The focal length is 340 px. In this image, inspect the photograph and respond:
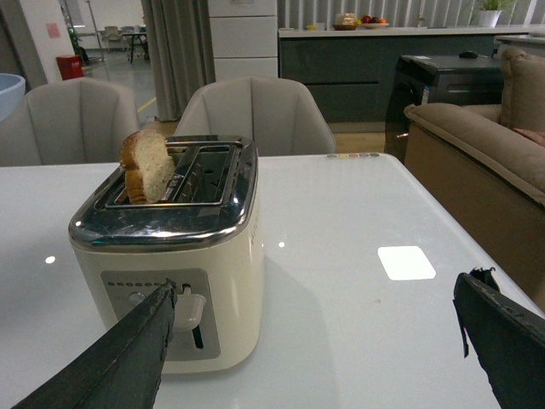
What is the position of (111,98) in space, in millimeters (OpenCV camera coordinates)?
(-485, -329, 1006)

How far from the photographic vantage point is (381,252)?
21.01 inches

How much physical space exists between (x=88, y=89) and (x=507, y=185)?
4.314ft

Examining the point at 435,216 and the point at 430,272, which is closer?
the point at 430,272

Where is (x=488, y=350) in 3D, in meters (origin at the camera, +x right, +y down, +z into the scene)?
(0.055, 0.036, 0.086)

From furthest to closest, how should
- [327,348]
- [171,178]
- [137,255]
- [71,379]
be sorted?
1. [327,348]
2. [171,178]
3. [137,255]
4. [71,379]

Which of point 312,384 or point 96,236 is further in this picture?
point 312,384

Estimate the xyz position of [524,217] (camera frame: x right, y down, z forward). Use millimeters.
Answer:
(734, 27, 983)

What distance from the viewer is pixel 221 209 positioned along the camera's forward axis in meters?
0.281

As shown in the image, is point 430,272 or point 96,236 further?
point 430,272

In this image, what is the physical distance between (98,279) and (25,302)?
27.7cm

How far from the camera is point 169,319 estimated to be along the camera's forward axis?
0.316ft

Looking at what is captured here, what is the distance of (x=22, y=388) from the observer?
350 millimetres

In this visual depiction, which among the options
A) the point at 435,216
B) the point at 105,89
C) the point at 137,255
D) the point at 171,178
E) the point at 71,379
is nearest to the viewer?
the point at 71,379

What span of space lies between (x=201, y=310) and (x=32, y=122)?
109.0 cm

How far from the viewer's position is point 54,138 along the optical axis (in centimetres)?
105.1

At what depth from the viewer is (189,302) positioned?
259mm

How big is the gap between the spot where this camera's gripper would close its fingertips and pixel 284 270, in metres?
0.408

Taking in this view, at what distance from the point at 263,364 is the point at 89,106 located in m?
0.975

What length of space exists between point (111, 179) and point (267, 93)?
29.55 inches

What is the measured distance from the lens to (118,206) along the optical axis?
0.944 feet

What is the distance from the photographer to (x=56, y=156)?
107.1cm

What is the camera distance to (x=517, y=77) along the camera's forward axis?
146.0cm

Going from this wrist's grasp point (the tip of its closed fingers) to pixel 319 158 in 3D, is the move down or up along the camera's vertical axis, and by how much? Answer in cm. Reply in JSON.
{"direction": "up", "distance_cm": 14.7}

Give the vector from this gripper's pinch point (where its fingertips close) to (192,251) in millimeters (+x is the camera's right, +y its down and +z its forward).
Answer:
(-69, 10, 153)

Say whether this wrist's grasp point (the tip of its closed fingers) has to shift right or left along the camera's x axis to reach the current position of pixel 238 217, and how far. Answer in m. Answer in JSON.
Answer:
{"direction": "left", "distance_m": 0.036}

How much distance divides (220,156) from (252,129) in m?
0.643
